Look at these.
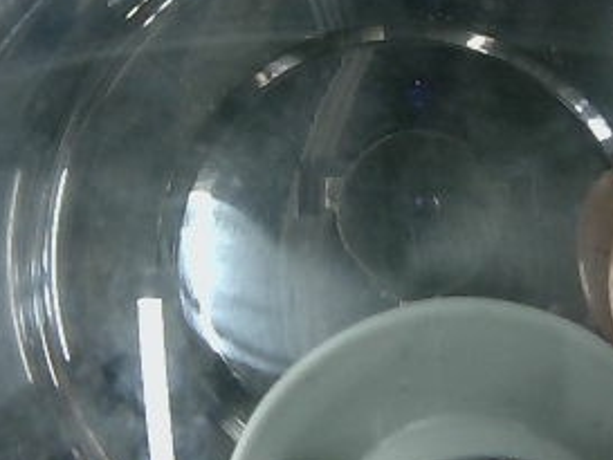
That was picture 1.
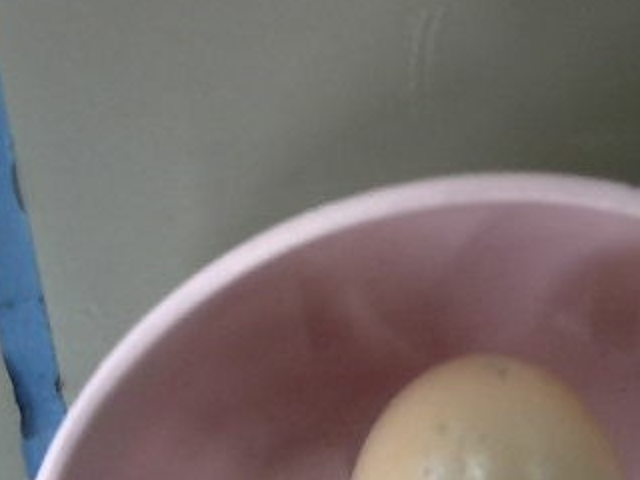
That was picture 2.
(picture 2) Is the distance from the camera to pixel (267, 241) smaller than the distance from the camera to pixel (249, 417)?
yes
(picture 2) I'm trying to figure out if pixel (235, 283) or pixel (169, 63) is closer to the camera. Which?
pixel (235, 283)
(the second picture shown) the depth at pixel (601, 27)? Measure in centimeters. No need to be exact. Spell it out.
sixteen centimetres
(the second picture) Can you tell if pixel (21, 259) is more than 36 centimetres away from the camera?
no
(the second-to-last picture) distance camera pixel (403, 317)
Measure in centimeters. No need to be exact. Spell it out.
sixteen centimetres
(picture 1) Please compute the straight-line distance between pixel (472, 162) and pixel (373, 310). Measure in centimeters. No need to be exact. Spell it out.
four centimetres
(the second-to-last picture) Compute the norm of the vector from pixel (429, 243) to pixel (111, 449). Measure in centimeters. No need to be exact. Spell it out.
nine centimetres
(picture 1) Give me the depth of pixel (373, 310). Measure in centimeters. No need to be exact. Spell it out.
twenty-six centimetres
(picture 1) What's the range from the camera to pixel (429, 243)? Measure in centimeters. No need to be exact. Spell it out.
twenty-seven centimetres
